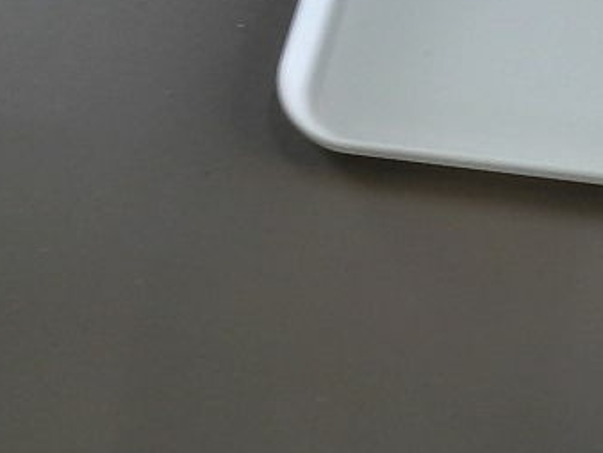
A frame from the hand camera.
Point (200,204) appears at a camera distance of 0.335m.
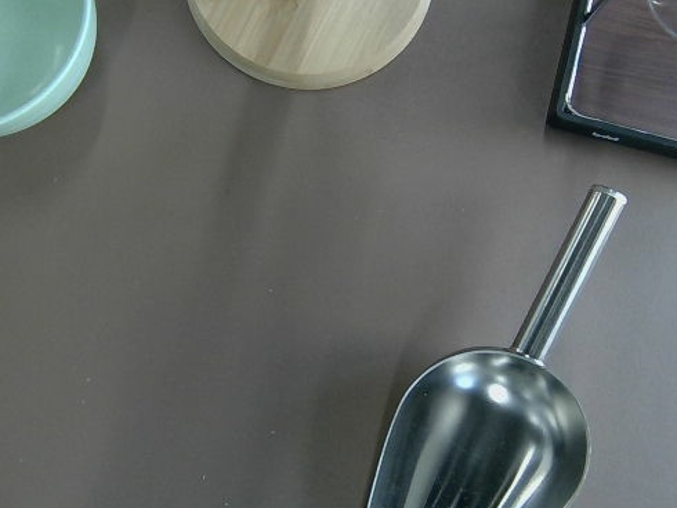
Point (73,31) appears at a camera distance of 0.351m.
